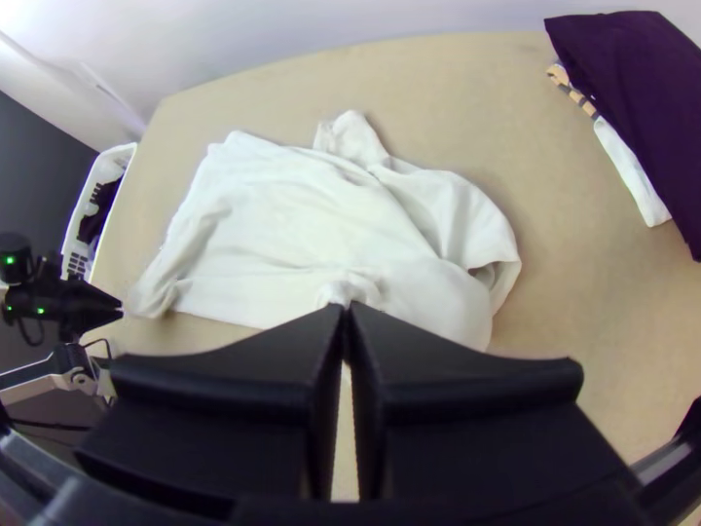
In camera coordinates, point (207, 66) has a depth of seventy centimetres.
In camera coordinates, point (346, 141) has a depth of forty centimetres.
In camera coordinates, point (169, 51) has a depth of sixty-four centimetres.
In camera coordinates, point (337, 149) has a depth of forty-one centimetres.
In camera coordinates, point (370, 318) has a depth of nine centimetres.
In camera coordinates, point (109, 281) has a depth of sixty-two centimetres.
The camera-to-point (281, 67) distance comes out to fifty-three centimetres.
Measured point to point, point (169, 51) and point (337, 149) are sixty-three centimetres apart.
